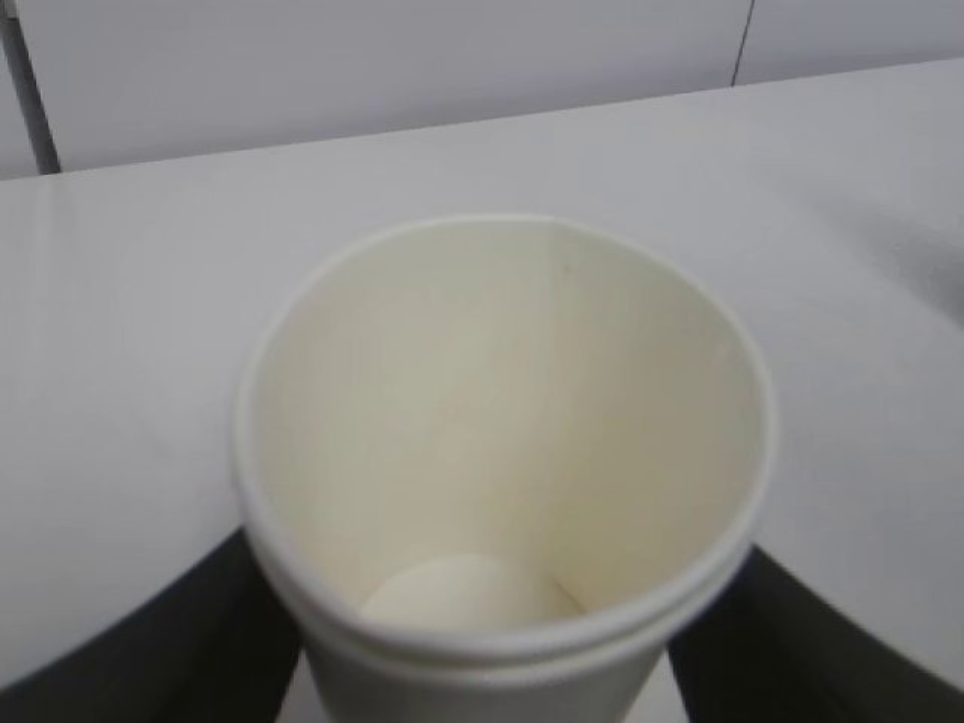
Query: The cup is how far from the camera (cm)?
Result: 13.6 centimetres.
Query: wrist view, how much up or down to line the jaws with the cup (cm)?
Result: 0.9 centimetres up.
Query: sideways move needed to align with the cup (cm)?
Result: 0.2 centimetres right.
